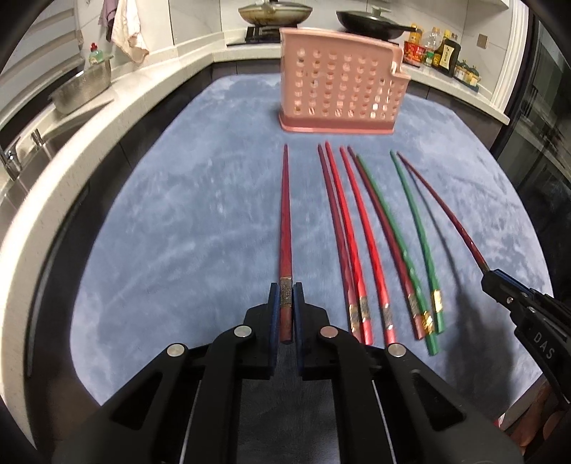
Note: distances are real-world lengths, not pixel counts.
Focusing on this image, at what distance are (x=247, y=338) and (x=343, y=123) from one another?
304 millimetres

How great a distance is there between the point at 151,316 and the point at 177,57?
82.6 centimetres

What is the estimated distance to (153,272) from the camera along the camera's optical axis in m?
0.172

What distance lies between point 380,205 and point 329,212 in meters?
0.057

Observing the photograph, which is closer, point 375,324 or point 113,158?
point 375,324

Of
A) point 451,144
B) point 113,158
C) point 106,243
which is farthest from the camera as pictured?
point 451,144

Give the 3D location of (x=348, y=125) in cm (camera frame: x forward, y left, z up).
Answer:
(28.6, -9.1, 15.5)

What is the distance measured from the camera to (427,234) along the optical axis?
0.200 meters

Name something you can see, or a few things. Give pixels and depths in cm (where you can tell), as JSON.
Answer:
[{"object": "metal bowl", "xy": [80, 91]}, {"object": "pink perforated utensil holder", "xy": [340, 96], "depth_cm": 24.8}, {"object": "sink tap", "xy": [11, 160]}, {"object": "white counter", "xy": [71, 118]}, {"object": "blue mat", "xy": [178, 221], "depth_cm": 20.3}, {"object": "dark red chopstick", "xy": [285, 228], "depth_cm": 19.6}]

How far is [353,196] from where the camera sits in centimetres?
22.4

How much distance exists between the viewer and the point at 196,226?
20.0cm

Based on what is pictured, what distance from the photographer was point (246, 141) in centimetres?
27.8

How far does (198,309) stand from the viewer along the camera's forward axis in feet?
0.515

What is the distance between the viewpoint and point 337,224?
0.658 ft

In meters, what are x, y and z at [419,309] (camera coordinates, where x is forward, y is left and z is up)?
(0.153, -0.113, -0.066)

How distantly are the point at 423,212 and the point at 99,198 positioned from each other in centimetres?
45.1

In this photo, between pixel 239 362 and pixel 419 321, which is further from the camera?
pixel 419 321

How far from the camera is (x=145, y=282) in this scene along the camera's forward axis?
6.56 inches
